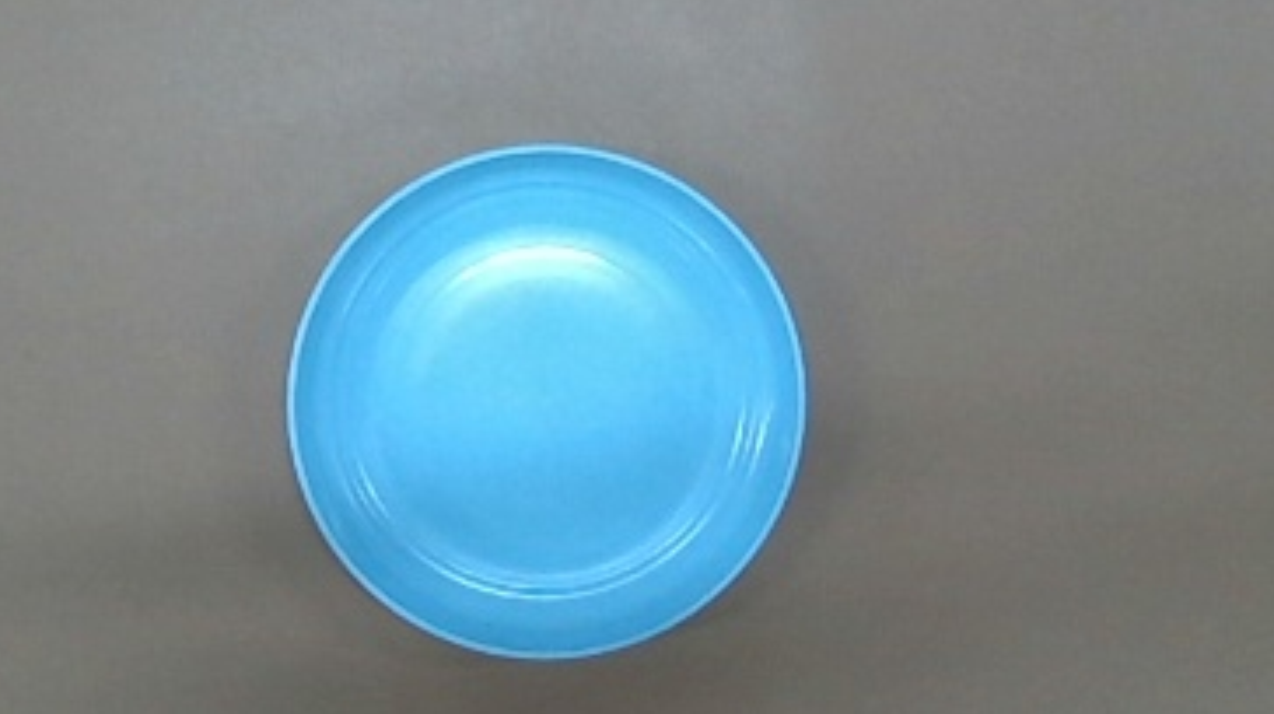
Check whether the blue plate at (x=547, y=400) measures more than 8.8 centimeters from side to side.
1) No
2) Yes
2)
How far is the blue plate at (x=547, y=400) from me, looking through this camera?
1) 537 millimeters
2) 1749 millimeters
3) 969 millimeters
1)
